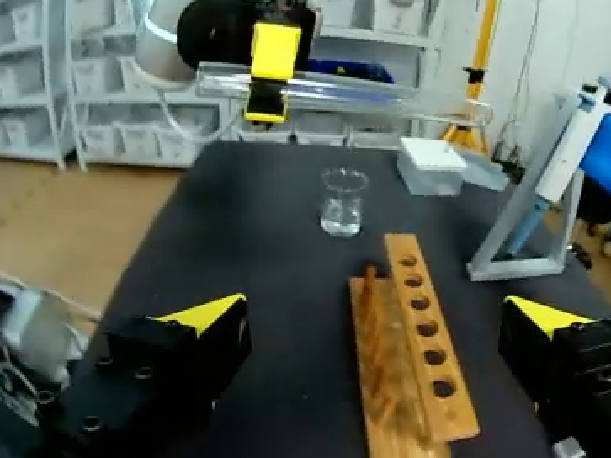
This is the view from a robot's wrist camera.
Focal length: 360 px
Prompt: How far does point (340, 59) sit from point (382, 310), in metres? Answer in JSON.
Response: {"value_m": 2.229}

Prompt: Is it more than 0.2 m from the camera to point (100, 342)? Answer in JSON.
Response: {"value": true}

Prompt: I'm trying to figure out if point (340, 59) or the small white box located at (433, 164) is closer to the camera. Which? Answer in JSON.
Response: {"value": "small white box located at (433, 164)"}

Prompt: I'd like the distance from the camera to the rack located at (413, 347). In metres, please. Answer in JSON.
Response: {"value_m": 0.269}

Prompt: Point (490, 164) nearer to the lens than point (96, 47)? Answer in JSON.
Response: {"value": true}

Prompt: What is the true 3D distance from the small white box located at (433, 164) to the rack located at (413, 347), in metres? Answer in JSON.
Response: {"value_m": 0.424}

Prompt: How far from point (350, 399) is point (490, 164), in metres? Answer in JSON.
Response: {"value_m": 0.590}

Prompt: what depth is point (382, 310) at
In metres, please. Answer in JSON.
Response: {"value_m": 0.340}

